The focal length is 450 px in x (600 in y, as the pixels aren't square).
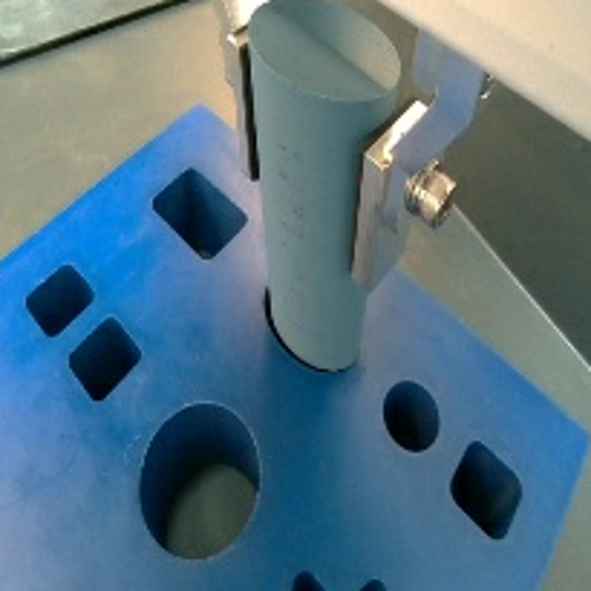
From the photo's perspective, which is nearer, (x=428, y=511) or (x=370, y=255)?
(x=370, y=255)

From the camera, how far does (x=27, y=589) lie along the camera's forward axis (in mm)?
144

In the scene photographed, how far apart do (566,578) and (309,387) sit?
135mm

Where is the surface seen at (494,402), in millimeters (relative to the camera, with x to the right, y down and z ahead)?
(81, 32, 181)

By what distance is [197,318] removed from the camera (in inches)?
7.59

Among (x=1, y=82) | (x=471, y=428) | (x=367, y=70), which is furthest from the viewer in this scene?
(x=1, y=82)

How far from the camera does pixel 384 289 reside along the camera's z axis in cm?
20.4

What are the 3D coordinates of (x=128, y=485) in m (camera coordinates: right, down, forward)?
(-0.060, 0.051, 0.160)

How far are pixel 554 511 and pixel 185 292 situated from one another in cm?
15.9

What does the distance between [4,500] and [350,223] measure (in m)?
0.139

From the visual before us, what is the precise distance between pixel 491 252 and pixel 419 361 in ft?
0.414

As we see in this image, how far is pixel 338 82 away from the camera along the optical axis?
0.356 feet

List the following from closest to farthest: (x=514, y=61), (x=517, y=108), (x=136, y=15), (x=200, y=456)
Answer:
(x=514, y=61)
(x=200, y=456)
(x=517, y=108)
(x=136, y=15)

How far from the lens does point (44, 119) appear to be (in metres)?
0.319

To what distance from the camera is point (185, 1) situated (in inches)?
15.60

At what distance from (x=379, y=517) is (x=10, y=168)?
286 millimetres

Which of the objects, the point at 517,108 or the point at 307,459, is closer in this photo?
the point at 307,459

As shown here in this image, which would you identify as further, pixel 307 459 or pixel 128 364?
pixel 128 364

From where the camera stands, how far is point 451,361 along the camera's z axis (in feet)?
0.619

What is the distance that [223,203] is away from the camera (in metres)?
0.231

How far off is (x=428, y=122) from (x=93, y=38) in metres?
0.351

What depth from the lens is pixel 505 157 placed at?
26.7 cm

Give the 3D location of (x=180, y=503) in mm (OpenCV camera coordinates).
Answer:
(-53, 71, 206)
